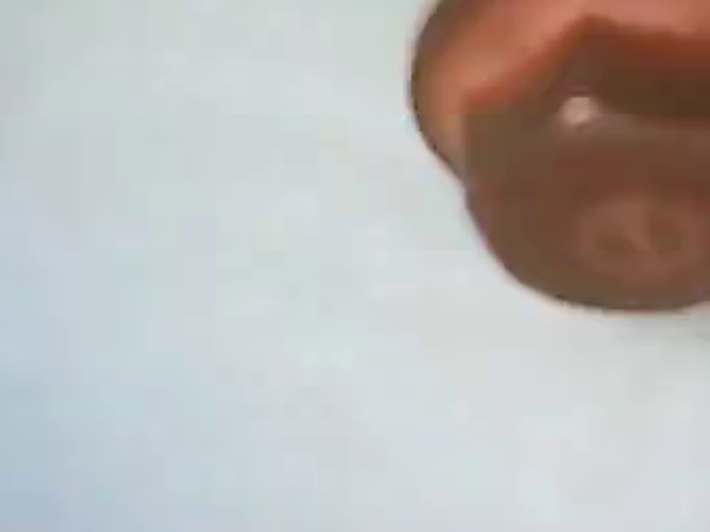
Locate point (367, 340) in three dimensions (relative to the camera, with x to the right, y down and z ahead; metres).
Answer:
(0.002, 0.013, 0.169)

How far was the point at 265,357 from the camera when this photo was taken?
0.562 ft

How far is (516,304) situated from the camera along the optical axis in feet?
0.537

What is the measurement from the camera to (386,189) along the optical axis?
154mm

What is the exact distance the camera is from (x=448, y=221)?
15.6 centimetres

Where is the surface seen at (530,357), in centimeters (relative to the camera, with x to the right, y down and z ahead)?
(3.1, 1.6, 16.9)

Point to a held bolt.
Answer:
(632,130)

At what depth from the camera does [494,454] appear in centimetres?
18.0

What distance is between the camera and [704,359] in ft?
0.552

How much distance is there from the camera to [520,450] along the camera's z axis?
0.180m

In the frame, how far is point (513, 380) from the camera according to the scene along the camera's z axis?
172mm
